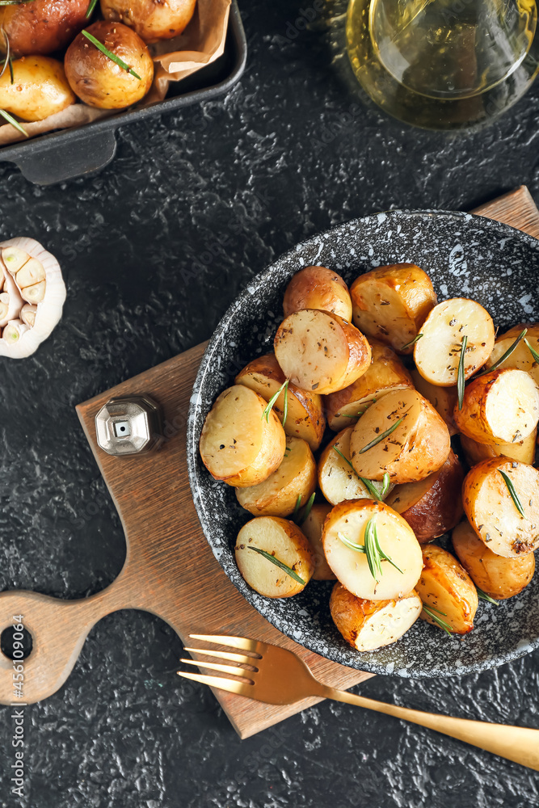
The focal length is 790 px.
| the roasted potato at pixel [242, 439] - width | 3.7 cm |
| the rosemary sprig at pixel [461, 372] real-world length | 3.4 cm |
| physical length of the baked potato half at pixel [372, 618] | 3.9 cm |
